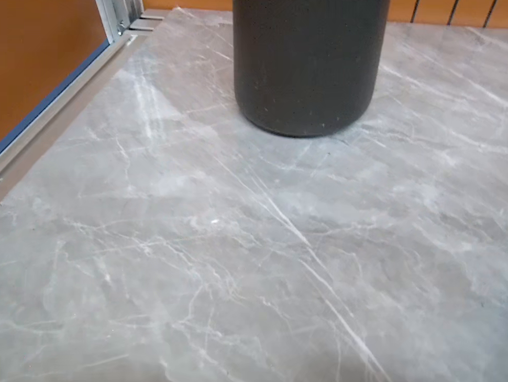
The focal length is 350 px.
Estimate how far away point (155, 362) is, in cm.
15.1
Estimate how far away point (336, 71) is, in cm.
20.8
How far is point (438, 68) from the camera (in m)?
0.29
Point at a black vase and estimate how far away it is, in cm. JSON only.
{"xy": [305, 33], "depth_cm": 19.3}
